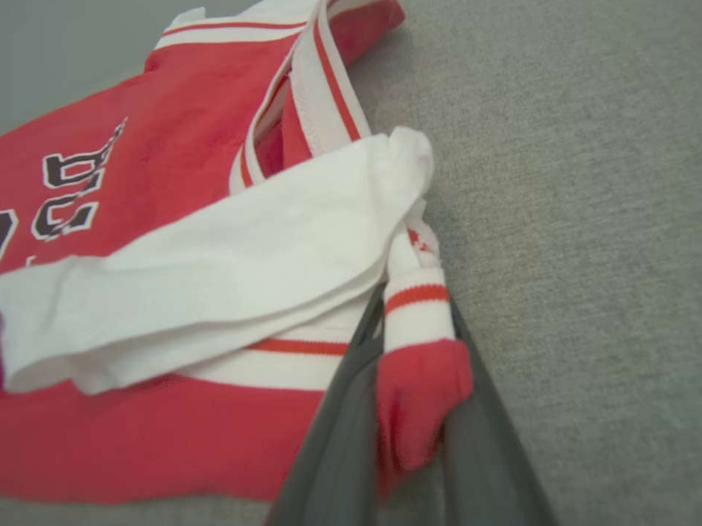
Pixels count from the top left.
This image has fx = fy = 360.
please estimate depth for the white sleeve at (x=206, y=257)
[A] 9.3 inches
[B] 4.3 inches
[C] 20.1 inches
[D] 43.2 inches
[B] 4.3 inches
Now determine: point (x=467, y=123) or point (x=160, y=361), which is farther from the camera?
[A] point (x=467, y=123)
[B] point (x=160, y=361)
[A] point (x=467, y=123)
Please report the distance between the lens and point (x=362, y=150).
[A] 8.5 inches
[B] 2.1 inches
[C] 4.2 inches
[C] 4.2 inches
